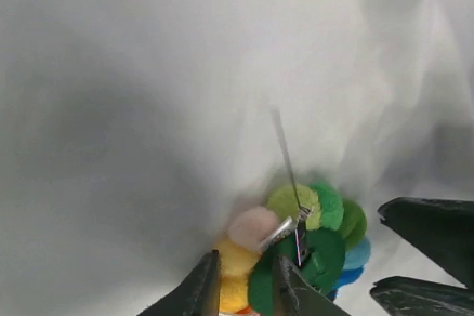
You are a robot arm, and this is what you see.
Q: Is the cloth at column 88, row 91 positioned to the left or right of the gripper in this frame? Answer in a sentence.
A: For alignment with the cloth at column 88, row 91, the direction of travel is left.
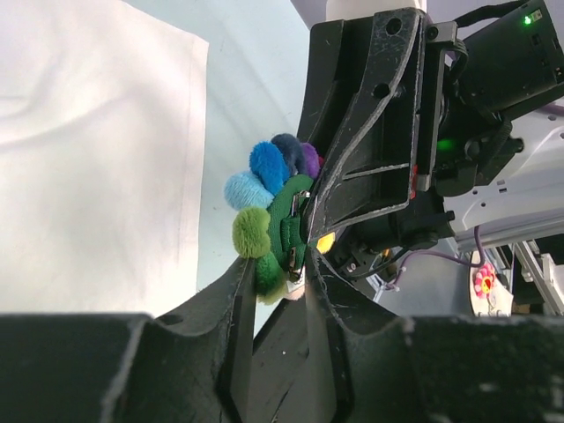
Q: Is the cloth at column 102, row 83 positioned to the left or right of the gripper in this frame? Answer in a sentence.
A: For alignment with the cloth at column 102, row 83, the direction of travel is left.
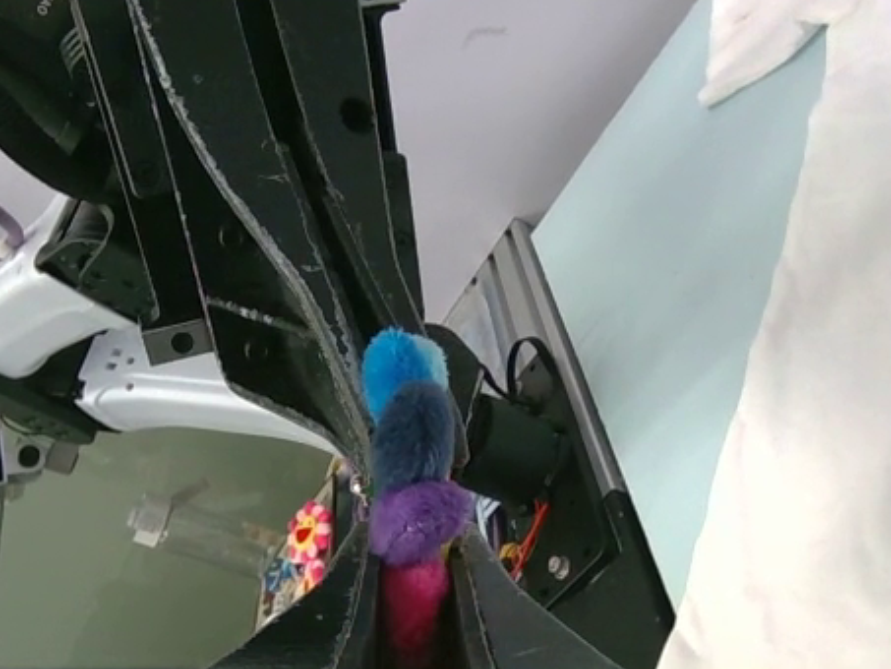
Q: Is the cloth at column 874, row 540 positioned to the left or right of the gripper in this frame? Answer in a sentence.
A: For alignment with the cloth at column 874, row 540, the direction of travel is right.
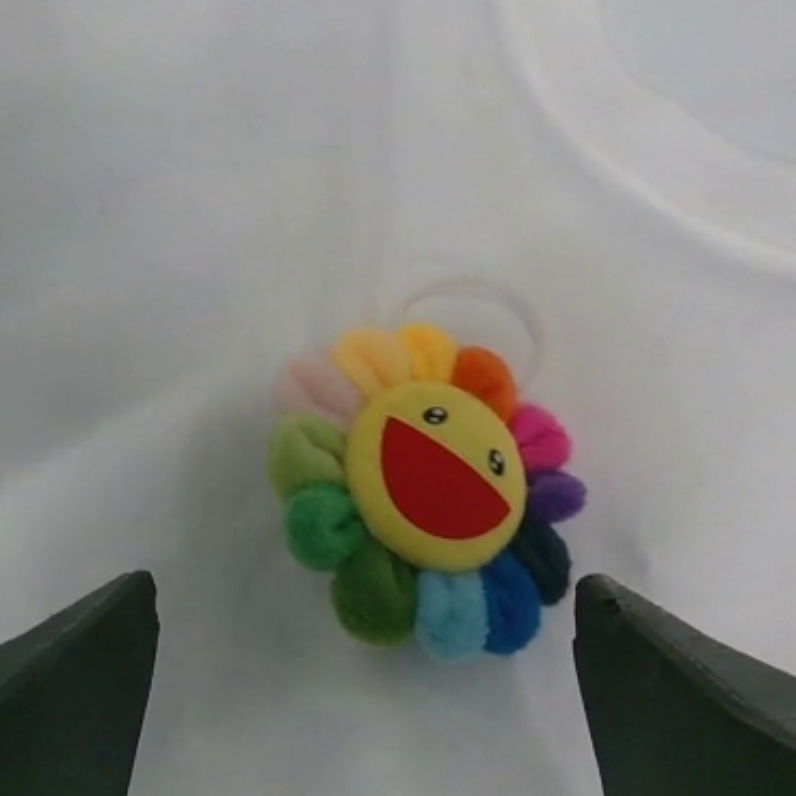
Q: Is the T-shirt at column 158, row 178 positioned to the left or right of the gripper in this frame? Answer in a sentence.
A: For alignment with the T-shirt at column 158, row 178, the direction of travel is left.
